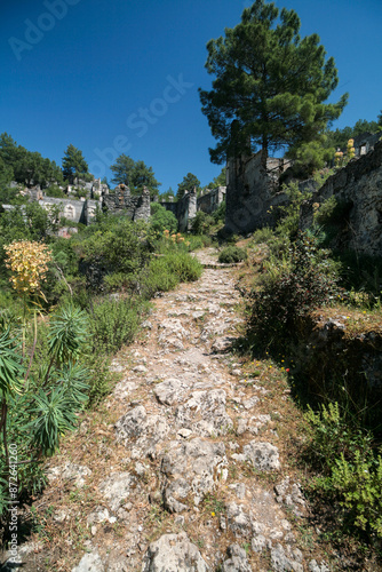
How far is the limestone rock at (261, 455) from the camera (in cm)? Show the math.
Edge pixels: (243, 455), (279, 455)
Physical span ≈ 32.7 cm
Span in the image = 279 − 243 = 36 px
Focal length ≈ 240 px
Distance from the camera = focal length × physical span / span in the image = 240 × 32.7 / 36 = 218.0 cm
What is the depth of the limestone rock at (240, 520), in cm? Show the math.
Edge pixels: (233, 501), (237, 534)
Physical span ≈ 24.7 cm
Span in the image = √((237 − 233)² + (534 − 501)²) = 33 px
Distance from the camera = focal length × physical span / span in the image = 240 × 24.7 / 33 = 179.6 cm
